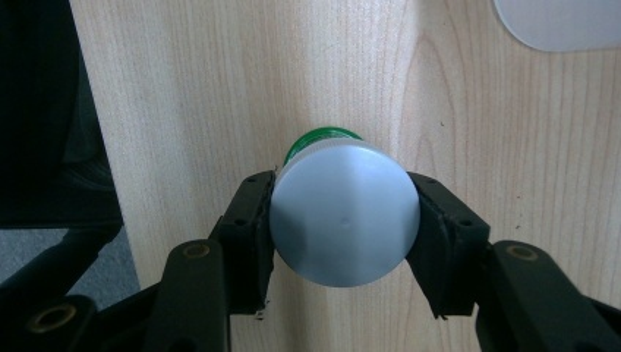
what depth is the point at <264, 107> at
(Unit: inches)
5 in.
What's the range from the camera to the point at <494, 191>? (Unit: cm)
14 cm.
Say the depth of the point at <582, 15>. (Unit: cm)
12 cm.
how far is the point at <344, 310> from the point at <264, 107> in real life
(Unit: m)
0.10 m.
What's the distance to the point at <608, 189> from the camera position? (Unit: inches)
6 in.
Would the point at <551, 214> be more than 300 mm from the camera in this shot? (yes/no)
No.
